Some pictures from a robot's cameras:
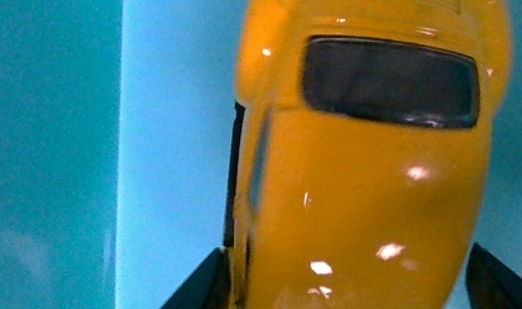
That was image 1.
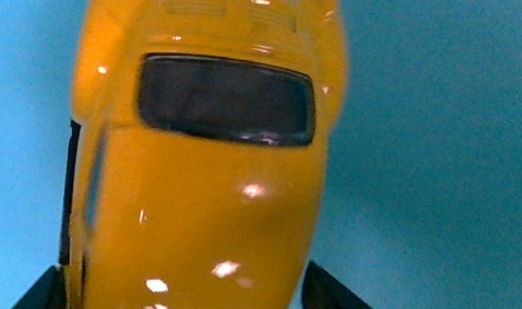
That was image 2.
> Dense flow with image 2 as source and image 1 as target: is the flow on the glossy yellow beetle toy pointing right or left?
right
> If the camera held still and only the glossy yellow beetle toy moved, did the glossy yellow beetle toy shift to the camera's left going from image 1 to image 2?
yes
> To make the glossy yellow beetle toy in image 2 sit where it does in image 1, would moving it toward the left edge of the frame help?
no
